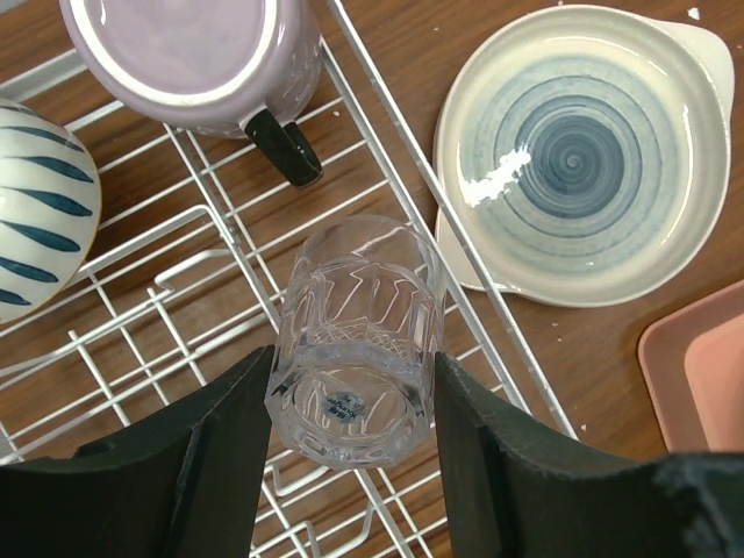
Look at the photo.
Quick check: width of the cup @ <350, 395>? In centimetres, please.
4.8 cm.

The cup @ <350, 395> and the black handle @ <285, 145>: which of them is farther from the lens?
The black handle.

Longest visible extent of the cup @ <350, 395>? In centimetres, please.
8.6 cm.

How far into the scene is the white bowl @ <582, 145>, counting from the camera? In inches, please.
11.5 in.

